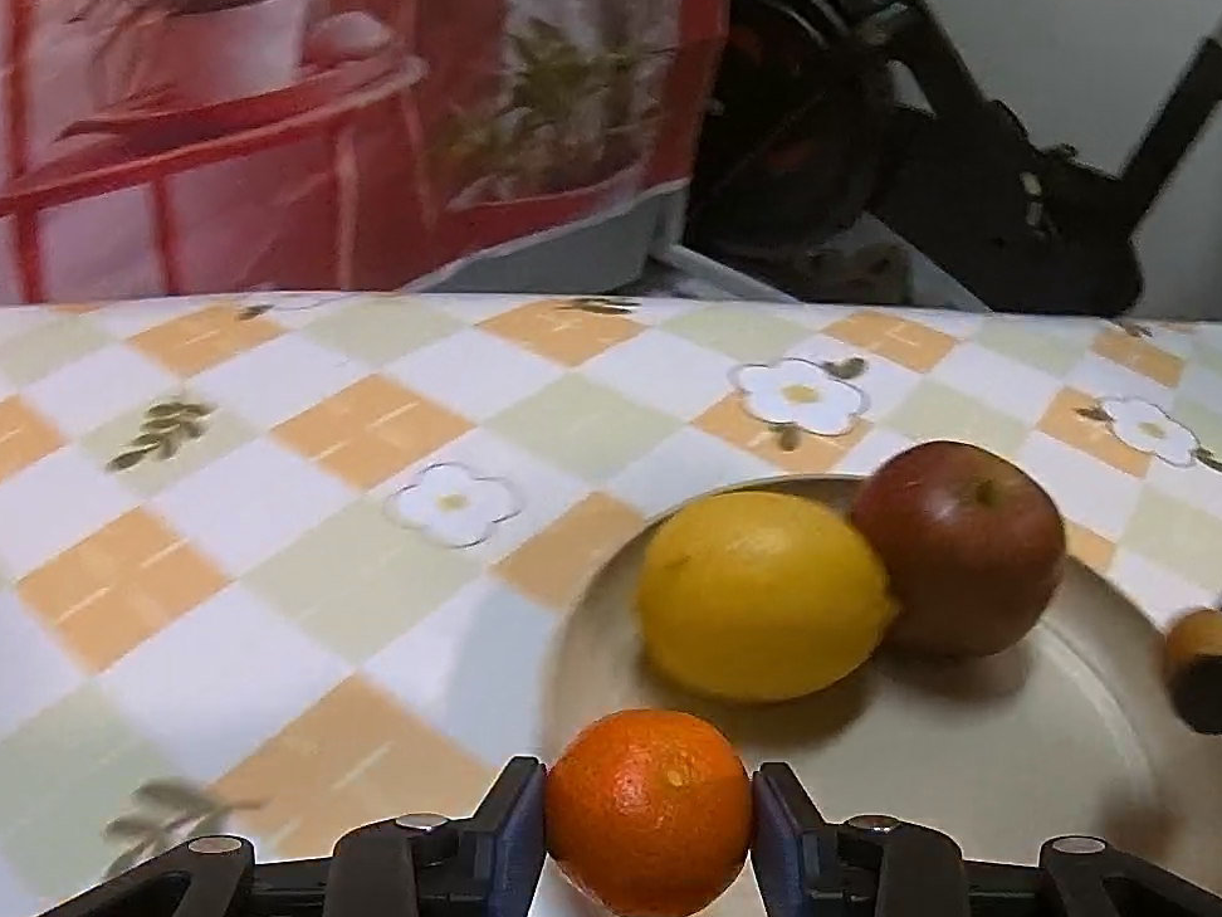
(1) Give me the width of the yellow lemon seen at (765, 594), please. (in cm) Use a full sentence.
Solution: The breadth of the yellow lemon seen at (765, 594) is about 6.5 centimeters.
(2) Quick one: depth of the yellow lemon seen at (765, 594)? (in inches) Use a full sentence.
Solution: The distance between the lens and the yellow lemon seen at (765, 594) is 9.0 inches.
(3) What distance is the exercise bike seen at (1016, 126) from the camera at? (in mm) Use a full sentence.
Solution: The distance from the camera to the exercise bike seen at (1016, 126) is 940 millimeters.
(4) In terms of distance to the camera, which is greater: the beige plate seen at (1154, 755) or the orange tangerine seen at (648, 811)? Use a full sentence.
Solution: For the beige plate seen at (1154, 755) versus the orange tangerine seen at (648, 811), the deeper object is the beige plate.
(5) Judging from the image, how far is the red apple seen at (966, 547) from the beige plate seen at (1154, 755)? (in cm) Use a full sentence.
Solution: The red apple seen at (966, 547) and the beige plate seen at (1154, 755) sit about 9.1 centimeters from each other.
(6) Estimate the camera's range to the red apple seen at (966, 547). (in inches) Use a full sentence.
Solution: From the lens, the red apple seen at (966, 547) is about 9.6 inches away.
